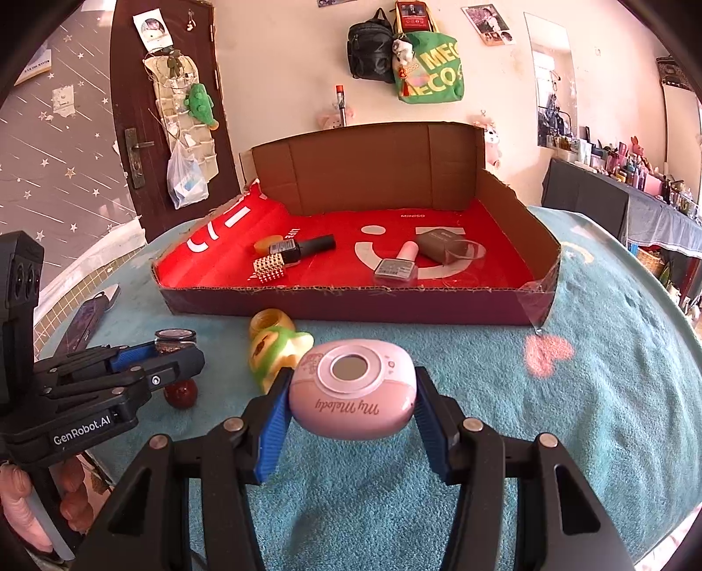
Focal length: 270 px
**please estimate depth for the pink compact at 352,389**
Roughly 91 millimetres from the viewpoint.

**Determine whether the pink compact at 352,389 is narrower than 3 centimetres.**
No.

